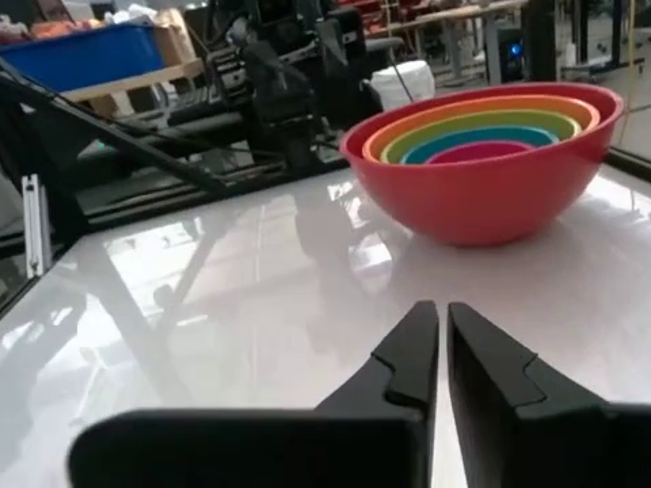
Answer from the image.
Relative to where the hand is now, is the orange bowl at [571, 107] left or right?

right

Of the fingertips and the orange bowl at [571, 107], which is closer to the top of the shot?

the orange bowl at [571, 107]

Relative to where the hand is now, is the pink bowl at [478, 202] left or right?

right

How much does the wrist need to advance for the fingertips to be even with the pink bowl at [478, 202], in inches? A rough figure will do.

9

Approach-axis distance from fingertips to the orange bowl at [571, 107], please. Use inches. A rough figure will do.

14

